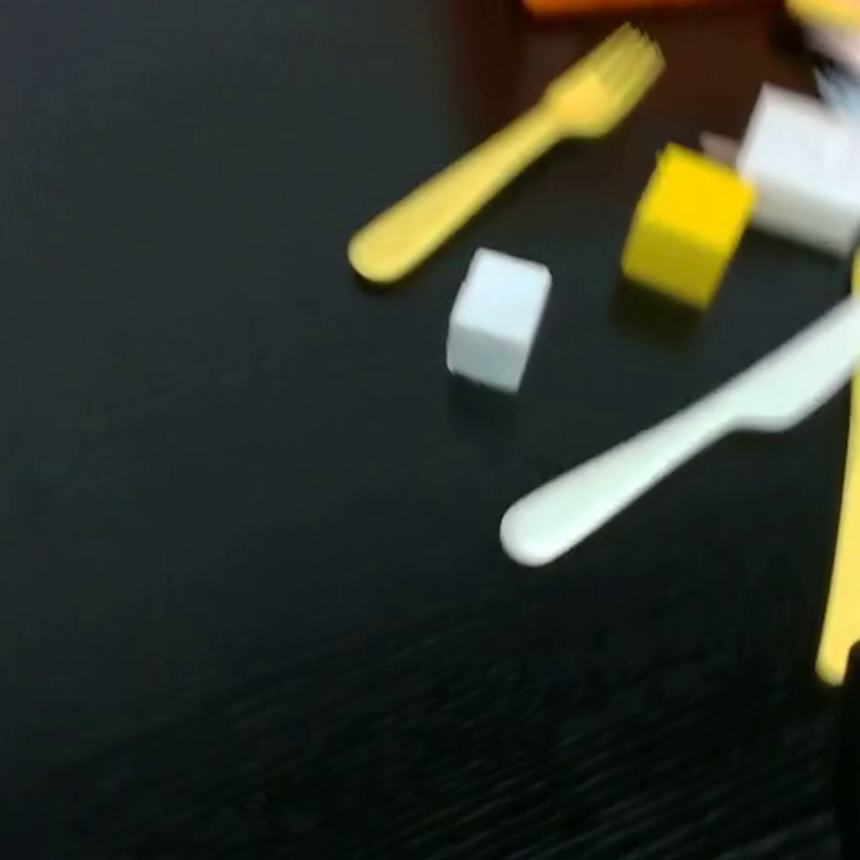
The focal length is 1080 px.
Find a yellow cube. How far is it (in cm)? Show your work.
Pixel: (694, 210)
Edges: (657, 289), (716, 163)
Apparent size = sqrt((716 - 657)**2 + (289 - 163)**2) = 139 px
Real size ~ 4.9 cm
Distance from the camera = focal length * real size / apparent size = 1080 * 4.9 / 139 = 38.1 cm
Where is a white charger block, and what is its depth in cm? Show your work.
Pixel: (495, 321)
Edges: (475, 380), (514, 259)
Apparent size = sqrt((514 - 475)**2 + (380 - 259)**2) = 127 px
Real size ~ 4.4 cm
Distance from the camera = focal length * real size / apparent size = 1080 * 4.4 / 127 = 37.4 cm
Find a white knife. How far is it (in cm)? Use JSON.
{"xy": [792, 380], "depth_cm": 39.0}
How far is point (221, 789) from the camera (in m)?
0.321
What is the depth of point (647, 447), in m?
0.375
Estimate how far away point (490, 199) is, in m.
0.418
